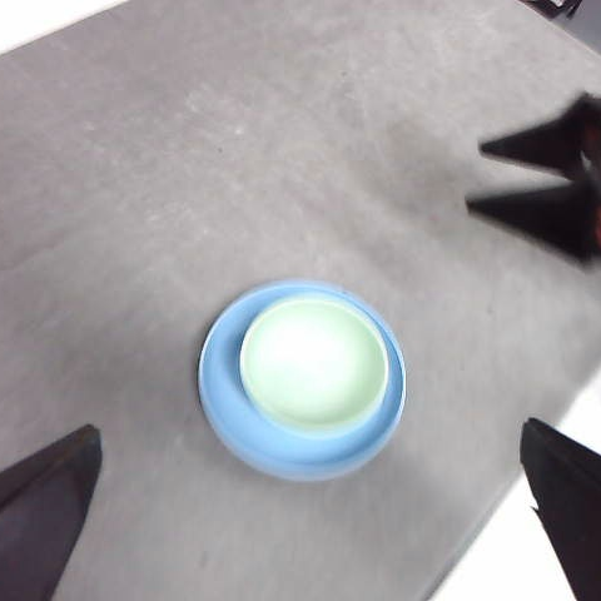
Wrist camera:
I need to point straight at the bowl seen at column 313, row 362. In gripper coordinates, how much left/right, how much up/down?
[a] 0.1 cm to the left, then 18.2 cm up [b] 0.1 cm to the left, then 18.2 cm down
[b]
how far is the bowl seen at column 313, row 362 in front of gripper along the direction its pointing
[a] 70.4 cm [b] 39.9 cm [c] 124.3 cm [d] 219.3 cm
[b]
